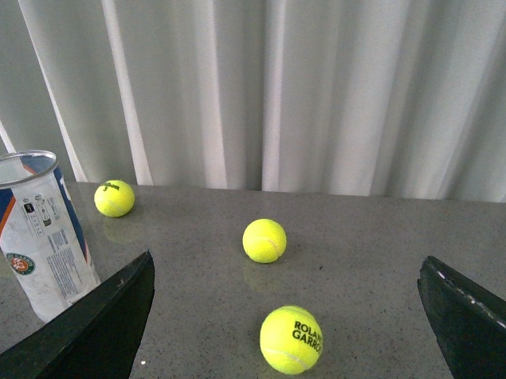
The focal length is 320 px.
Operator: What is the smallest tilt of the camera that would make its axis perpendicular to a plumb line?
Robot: ~29°
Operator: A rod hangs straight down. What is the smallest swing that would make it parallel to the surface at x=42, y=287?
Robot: ~9°
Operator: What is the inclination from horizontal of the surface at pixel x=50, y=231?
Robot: ~89°
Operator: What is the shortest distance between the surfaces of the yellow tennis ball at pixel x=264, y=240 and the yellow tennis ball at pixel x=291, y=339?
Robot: ~126 mm
